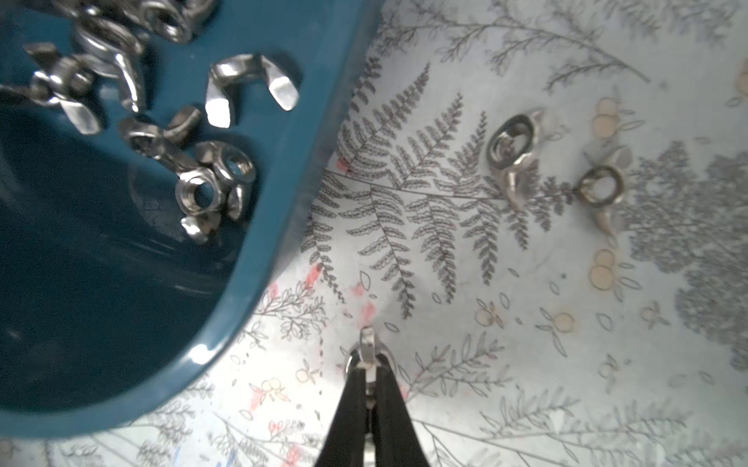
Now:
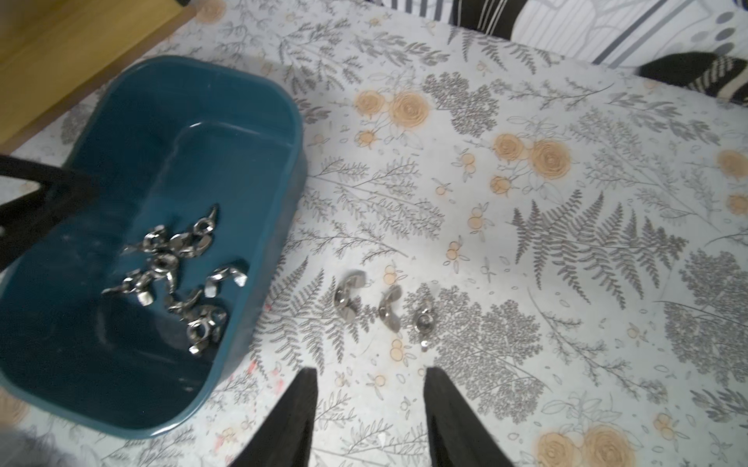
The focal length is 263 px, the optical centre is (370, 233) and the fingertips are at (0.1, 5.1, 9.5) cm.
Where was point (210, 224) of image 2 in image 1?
out of view
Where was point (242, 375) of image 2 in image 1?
[295, 290]
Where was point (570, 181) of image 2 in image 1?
out of view
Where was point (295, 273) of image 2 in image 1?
[400, 99]
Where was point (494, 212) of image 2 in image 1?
out of view
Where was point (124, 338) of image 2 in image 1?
[52, 199]
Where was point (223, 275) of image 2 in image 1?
[243, 66]
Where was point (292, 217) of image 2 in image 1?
out of view
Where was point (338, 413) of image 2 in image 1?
[479, 371]
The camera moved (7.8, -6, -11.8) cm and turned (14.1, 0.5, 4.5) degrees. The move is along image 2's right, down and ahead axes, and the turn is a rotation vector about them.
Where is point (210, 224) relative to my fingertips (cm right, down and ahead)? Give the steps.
Match in image 1: out of view, so can't triangulate
Depth ~ 24.3 cm
Right of the camera = (x - centre x) * depth / focal length = (210 - 370) * 24.3 / 263 = -14.8 cm
Down from the camera = (y - centre y) * depth / focal length = (224 - 233) * 24.3 / 263 = -0.8 cm
From the fingertips = (right, down, depth) - fingertips = (-14.8, -0.8, 24.3) - (0.1, 5.1, 9.5) = (-14.9, -5.9, 14.8) cm
Between the fingers? no
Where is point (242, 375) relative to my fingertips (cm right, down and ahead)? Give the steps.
Match in image 1: (295, 290)
Lens distortion: small
With the camera's turn undone = (295, 290) rotated by (-14.1, -0.5, -4.5) degrees = (293, 370)
Disparity in x = 293 - 242 = 51 px
Pixels from centre = 293 - 370 = -77 px
Depth = (focal length * move right - pixels from centre * move ahead) / disparity = (263 * 7.8 - (-77) * (-11.8)) / 51 = (2051.4 - 908.6) / 51 = 1142.8 / 51 = 22.4 cm
Right of the camera ~ -10.9 cm
Down from the camera ~ 11.3 cm
From the fingertips = (right, down, depth) - fingertips = (-10.9, 11.3, 22.4) - (0.1, 5.1, 9.5) = (-11.0, 6.2, 12.9) cm
Between the fingers? no
